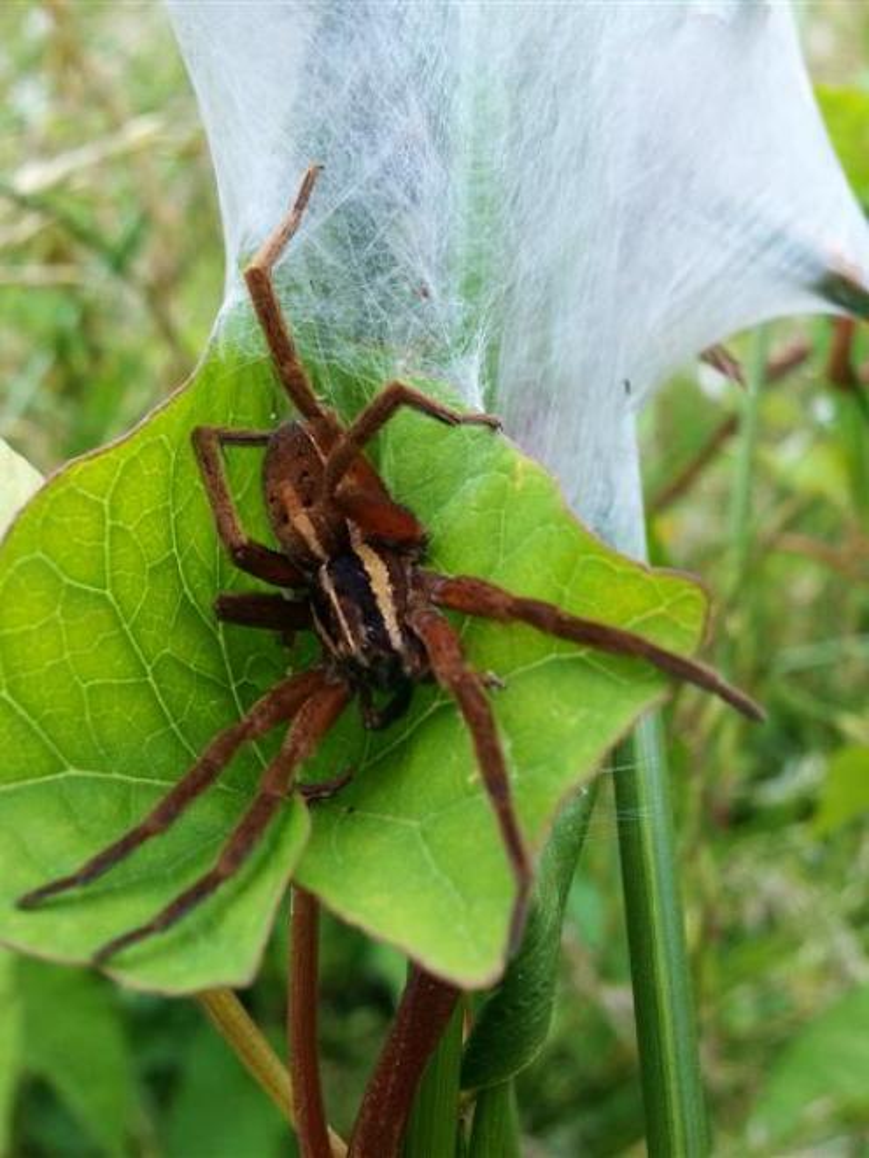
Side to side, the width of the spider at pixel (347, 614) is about 4.1 cm.
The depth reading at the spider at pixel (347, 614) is 14.9 cm.
